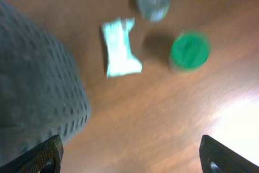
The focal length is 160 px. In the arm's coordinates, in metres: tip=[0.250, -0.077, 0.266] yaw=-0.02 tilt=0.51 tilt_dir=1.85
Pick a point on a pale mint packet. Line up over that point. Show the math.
Pale mint packet: pixel (120, 48)
Going straight down, the gripper lands at: (151, 107)
Error right in the image ≈ -0.067 m
Error up in the image ≈ 0.132 m
Image right, in the arm's axes = (cos(yaw), sin(yaw)) = (cos(-0.02), sin(-0.02)) = (1.000, -0.020)
Image up, in the arm's axes = (-sin(yaw), cos(yaw)) = (0.020, 1.000)
Move = error right × image right + error up × image up = -0.067 × (1.000, -0.020) + 0.132 × (0.020, 1.000) = (-0.064, 0.133) m
New position = tip + move = (0.250, -0.077) + (-0.064, 0.133) = (0.186, 0.056) m
Length of the move = √((-0.064)² + 0.133²) = 0.148 m
Lined up before moving (within 0.02 m)? 0.148 ≥ 0.02, so no
